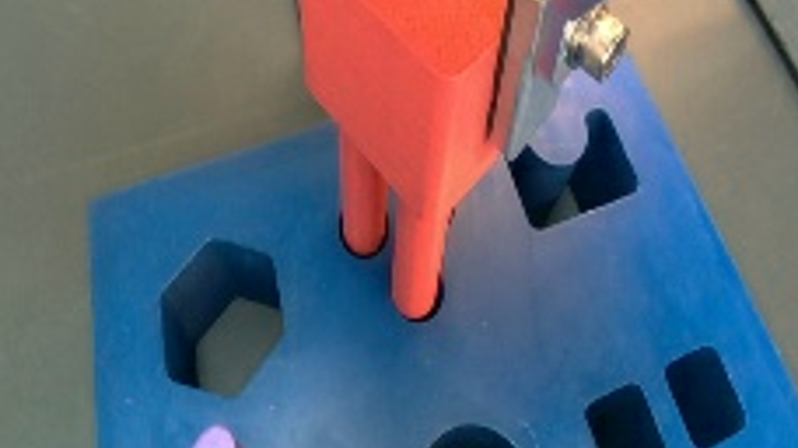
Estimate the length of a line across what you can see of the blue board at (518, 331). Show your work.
True size ≈ 23.5 cm
Opposite edges: (95, 346), (759, 324)
Size in pixels = √((759 - 95)² + (346 - 324)²) = 664 px
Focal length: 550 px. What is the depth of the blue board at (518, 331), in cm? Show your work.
Depth = focal length × true size / size in pixels = 550 × 23.5 / 664 = 19.5 cm
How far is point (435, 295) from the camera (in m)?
0.20
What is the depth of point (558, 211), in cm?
26.7
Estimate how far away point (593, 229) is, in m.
0.21
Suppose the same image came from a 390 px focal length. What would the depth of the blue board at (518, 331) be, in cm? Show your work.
Depth = focal length × true size / size in pixels = 390 × 23.5 / 664 = 13.8 cm
